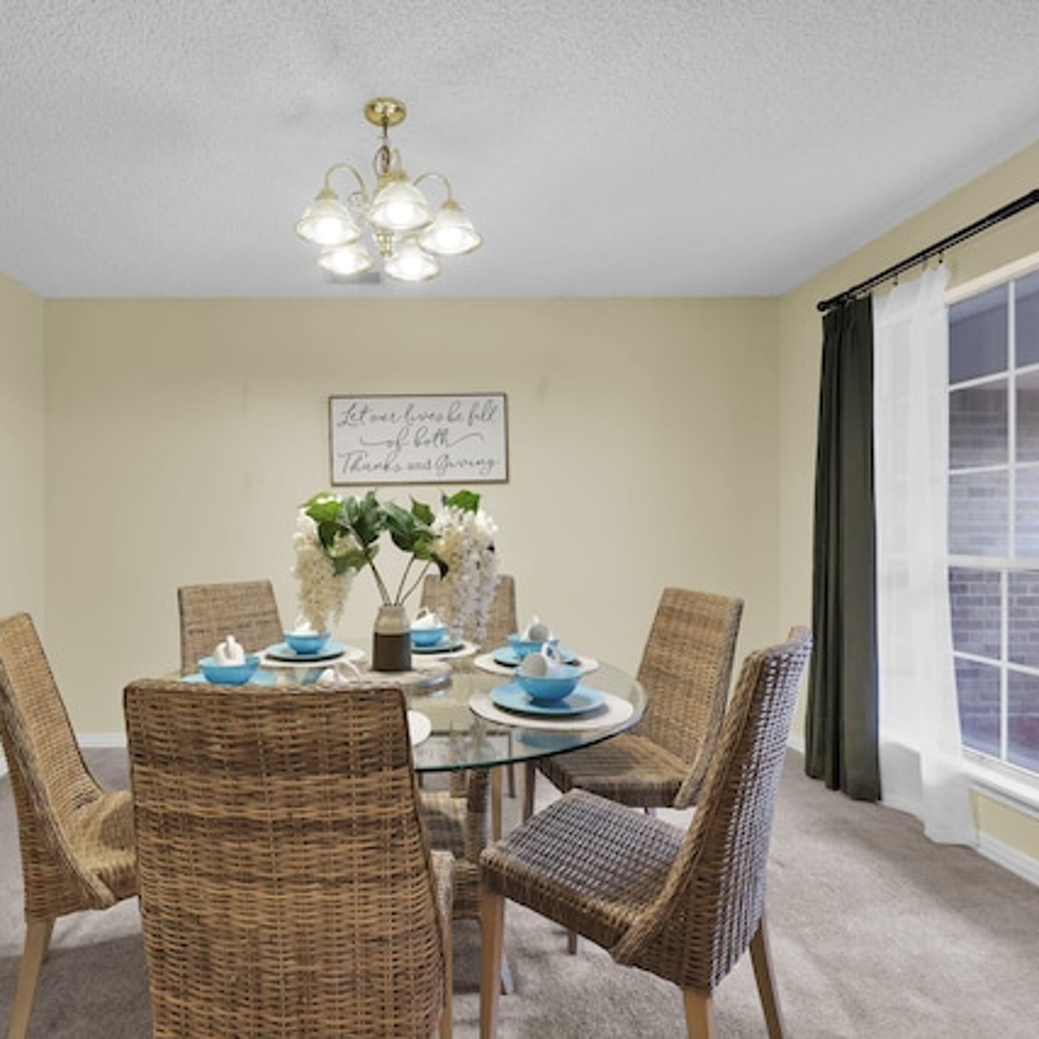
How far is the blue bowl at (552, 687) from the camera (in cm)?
170.5
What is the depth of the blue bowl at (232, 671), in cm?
178.5
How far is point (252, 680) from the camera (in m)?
2.011
